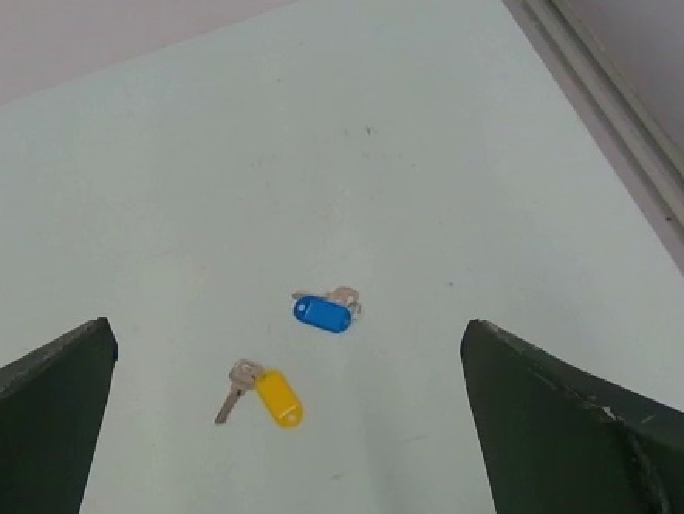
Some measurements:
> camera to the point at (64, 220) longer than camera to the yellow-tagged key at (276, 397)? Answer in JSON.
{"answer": true}
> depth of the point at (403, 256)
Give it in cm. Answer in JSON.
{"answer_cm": 49.3}
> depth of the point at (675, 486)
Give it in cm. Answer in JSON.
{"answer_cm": 7.0}
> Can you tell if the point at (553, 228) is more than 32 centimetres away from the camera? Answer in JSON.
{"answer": true}
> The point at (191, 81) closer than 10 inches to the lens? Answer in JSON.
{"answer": false}
